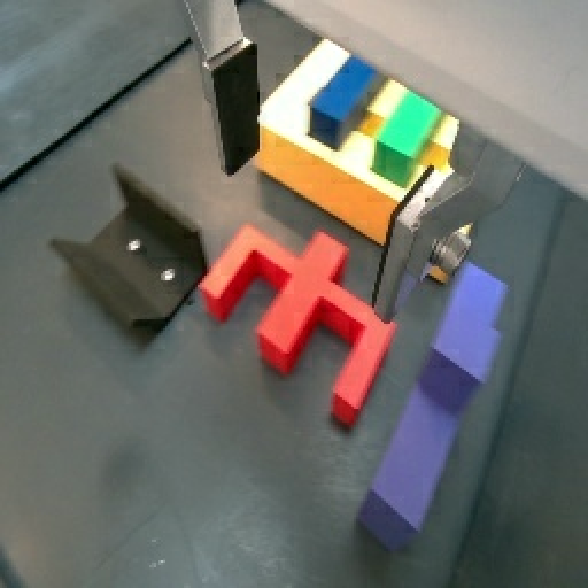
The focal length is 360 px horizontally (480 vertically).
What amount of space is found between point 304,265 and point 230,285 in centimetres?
6.7

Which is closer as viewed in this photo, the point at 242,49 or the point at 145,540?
the point at 242,49

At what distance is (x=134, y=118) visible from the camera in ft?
1.56

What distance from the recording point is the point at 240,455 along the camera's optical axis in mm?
280

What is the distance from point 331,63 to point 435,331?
0.27 metres

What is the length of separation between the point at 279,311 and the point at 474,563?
191mm

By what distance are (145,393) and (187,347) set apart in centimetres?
4.5

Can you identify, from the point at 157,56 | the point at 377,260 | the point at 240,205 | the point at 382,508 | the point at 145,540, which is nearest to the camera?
the point at 382,508

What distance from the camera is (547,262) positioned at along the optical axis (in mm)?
358

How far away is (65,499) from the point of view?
268 millimetres

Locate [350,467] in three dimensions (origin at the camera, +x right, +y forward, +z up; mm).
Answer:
(48, 275, -100)

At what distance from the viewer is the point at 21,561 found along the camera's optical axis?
0.25 meters

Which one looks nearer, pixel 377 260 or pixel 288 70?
pixel 377 260

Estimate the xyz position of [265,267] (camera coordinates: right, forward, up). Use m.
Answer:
(-0.021, 0.340, 0.018)

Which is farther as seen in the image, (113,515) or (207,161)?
(207,161)

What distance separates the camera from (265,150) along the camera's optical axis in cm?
39.8

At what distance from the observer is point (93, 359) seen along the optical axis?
1.045 feet

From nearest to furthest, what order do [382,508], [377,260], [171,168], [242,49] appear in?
[242,49], [382,508], [377,260], [171,168]

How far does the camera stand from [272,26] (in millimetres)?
578

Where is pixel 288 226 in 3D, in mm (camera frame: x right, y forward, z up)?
(1, 385, 54)

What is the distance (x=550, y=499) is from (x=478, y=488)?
49 mm

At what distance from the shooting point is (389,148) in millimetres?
319

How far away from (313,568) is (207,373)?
5.58 inches
